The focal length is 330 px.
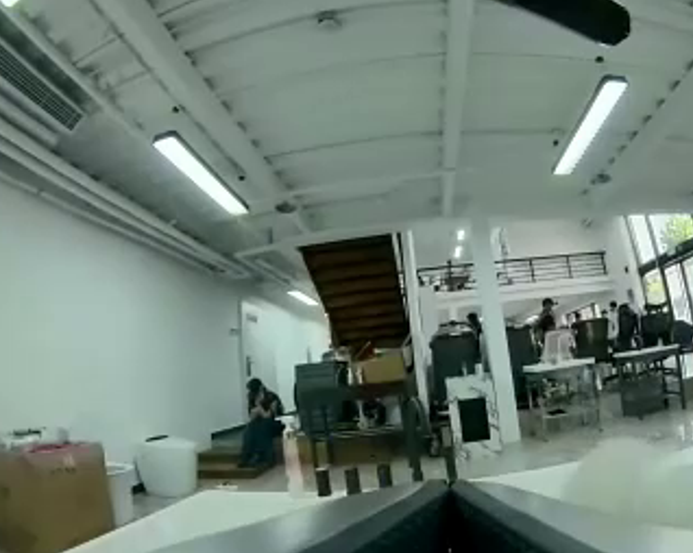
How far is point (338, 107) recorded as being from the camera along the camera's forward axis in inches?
94.32

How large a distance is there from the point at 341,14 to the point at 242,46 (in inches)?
24.16

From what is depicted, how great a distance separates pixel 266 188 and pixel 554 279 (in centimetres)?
455.8

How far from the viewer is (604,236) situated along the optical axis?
4694mm

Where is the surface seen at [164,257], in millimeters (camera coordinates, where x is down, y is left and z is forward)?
(-240, 2115, 3836)

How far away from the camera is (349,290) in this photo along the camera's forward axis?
488.1 cm

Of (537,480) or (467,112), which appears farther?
(467,112)

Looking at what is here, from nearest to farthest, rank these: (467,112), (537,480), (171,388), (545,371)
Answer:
1. (537,480)
2. (467,112)
3. (545,371)
4. (171,388)

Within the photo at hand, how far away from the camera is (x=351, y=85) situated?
219.1cm

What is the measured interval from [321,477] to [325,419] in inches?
95.94

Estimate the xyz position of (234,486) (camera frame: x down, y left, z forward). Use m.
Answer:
(1.899, 1.143, 2.782)

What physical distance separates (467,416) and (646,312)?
3.109 meters

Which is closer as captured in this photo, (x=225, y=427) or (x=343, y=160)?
(x=343, y=160)

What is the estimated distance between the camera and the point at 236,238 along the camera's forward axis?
425.8 cm

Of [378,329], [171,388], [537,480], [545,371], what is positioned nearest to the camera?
[537,480]

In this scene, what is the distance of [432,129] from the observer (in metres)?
2.576

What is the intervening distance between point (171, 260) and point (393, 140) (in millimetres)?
2893

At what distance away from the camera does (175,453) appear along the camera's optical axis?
270.1cm

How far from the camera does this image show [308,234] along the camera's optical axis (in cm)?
402.4

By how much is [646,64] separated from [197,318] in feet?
16.932

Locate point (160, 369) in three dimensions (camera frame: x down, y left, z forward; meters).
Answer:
(0.930, 2.035, 3.431)

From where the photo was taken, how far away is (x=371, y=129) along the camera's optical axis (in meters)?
2.623
